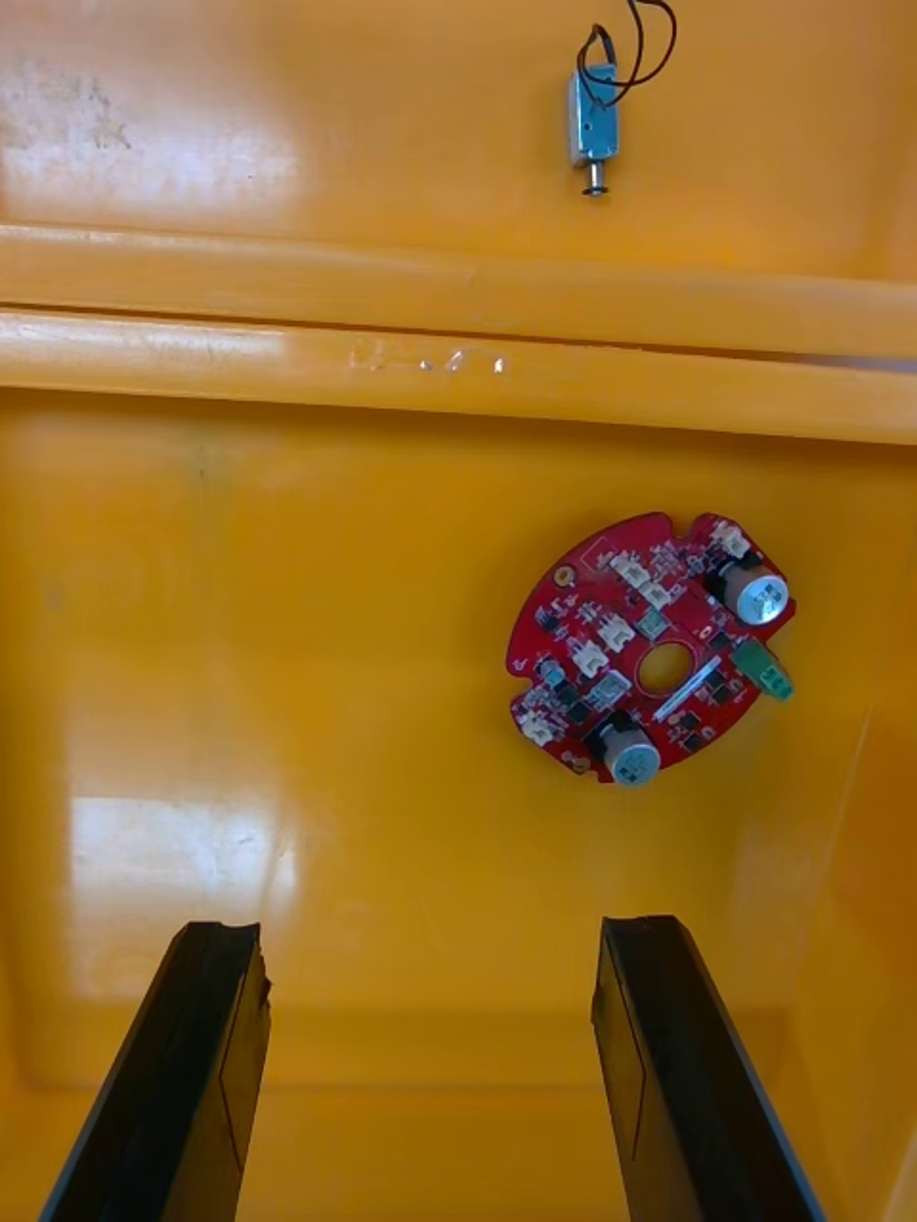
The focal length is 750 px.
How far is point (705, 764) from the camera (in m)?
0.260
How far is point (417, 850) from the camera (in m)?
0.265
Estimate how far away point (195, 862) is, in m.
0.262
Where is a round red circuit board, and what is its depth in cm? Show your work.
Pixel: (587, 638)
Opposite edges: (516, 724), (774, 563)
Apparent span = sqrt((774 - 516)**2 + (724 - 563)**2) = 304 px
Actual span ~ 9.1 cm
Depth = focal length * actual span / apparent span = 750 * 9.1 / 304 = 22.5 cm
